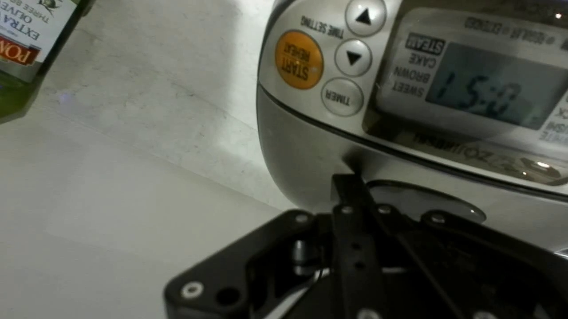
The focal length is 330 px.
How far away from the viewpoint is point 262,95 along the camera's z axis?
0.584ft

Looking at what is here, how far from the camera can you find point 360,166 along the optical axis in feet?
0.535

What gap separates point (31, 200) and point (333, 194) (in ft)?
1.934

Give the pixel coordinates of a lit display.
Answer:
(492, 84)

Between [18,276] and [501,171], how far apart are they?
2.152 ft

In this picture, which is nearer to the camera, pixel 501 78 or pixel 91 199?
pixel 501 78

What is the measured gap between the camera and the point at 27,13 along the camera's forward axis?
0.349m

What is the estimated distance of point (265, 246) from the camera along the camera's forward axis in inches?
4.04

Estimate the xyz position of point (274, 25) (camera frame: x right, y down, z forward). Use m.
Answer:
(-0.006, -0.063, 0.150)

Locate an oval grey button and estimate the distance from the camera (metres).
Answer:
(426, 201), 0.165 metres

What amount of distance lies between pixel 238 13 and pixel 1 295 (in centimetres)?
54.4

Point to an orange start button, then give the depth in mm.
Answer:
[299, 60], 144 mm

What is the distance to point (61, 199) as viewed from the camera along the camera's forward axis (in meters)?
0.566

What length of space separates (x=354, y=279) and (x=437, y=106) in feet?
0.281

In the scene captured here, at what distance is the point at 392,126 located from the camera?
142 millimetres

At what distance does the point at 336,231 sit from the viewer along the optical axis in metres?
0.105

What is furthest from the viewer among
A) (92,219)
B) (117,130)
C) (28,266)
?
(117,130)

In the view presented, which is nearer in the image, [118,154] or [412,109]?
[412,109]

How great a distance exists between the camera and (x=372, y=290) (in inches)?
2.99

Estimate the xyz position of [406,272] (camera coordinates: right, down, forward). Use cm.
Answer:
(3.5, 3.2, 9.4)
